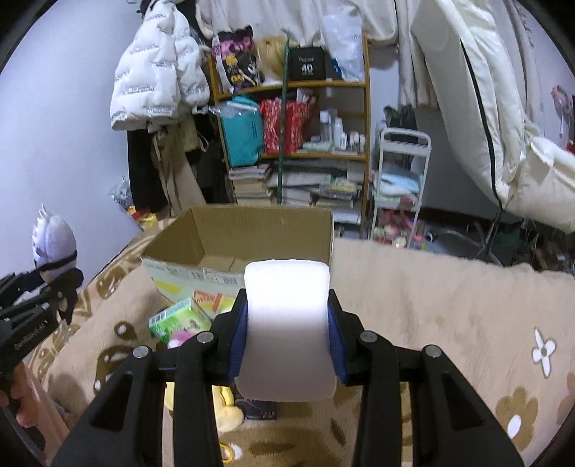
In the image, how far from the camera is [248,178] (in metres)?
1.048

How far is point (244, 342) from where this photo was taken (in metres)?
0.088

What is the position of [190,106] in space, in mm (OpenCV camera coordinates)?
(-431, -593, 799)

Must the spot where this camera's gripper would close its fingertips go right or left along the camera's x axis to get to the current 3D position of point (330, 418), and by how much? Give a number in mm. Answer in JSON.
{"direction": "right", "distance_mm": 48}

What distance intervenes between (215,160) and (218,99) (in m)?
0.357

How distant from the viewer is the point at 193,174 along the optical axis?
1032 millimetres

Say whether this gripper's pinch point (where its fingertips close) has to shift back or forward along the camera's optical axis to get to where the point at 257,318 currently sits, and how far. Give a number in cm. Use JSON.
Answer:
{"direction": "back", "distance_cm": 2.9}

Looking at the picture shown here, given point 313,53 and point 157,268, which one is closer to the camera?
point 157,268

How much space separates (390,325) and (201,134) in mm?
1190

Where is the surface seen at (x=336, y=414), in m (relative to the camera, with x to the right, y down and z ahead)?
(0.055, 0.197, 0.185)

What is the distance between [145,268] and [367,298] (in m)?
0.327

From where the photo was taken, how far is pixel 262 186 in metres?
1.066

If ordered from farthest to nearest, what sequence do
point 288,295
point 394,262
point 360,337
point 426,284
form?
point 394,262
point 426,284
point 288,295
point 360,337

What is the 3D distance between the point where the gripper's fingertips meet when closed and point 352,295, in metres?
0.224

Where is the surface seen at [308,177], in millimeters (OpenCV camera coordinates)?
(106, -293, 1036)

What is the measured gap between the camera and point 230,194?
1160 millimetres

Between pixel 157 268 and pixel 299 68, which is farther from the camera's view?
pixel 299 68

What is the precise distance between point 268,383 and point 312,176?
1026mm

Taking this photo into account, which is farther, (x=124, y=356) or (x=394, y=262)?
(x=394, y=262)

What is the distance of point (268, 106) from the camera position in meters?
0.842

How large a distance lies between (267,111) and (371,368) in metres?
1.007

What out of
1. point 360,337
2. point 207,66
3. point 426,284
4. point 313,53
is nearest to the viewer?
point 360,337

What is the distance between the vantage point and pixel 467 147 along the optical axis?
0.512 m

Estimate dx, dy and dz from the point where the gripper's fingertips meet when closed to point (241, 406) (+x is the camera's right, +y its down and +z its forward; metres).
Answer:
(-0.049, 0.144, 0.055)

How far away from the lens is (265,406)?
0.186 m

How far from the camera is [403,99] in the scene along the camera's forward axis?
791 mm

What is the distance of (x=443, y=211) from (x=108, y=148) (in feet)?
6.493
